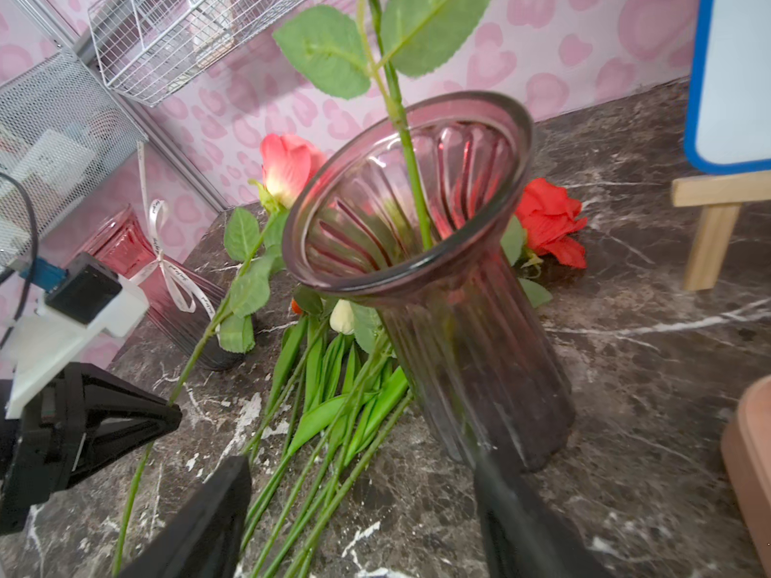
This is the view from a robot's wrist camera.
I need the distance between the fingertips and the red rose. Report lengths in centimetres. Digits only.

28.1

